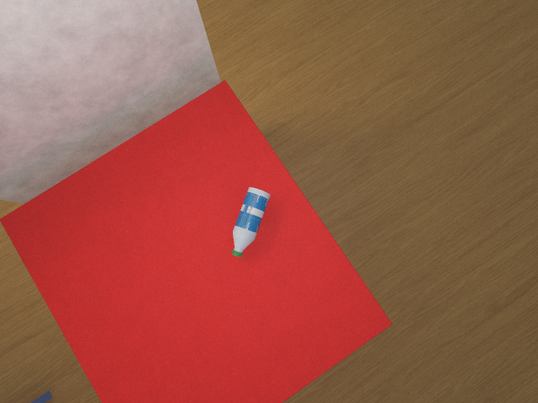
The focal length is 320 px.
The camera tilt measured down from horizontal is 83°.
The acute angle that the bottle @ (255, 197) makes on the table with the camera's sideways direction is 71°.
